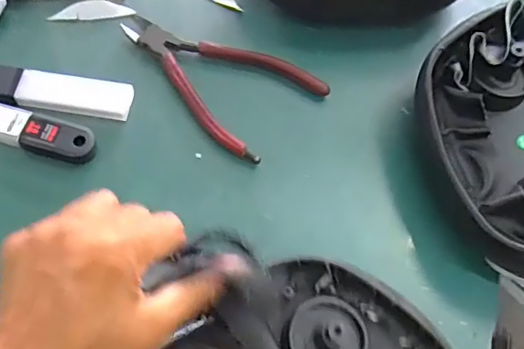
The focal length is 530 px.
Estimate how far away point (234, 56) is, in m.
0.39
